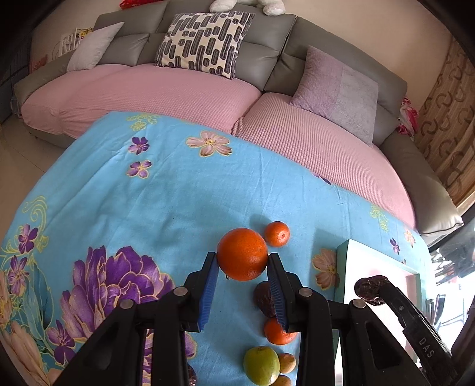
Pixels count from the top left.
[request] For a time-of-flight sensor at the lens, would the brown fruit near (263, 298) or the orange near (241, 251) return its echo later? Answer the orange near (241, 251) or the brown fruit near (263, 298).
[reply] the brown fruit
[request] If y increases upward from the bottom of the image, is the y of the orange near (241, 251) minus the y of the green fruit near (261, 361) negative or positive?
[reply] positive
